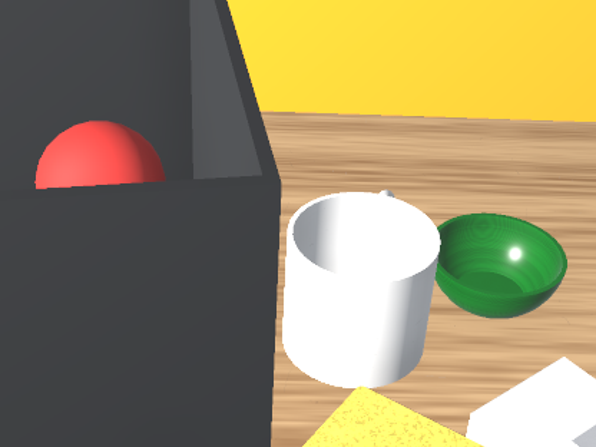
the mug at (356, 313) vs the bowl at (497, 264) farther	the bowl
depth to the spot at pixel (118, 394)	41.0 cm
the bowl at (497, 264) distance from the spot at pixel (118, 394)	34.3 cm
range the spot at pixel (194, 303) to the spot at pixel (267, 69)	65.3 cm
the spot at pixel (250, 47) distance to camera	100.3 cm
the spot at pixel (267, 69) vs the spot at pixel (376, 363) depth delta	43.4 cm
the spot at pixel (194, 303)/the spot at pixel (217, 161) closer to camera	the spot at pixel (194, 303)
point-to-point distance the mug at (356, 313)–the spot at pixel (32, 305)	22.5 cm
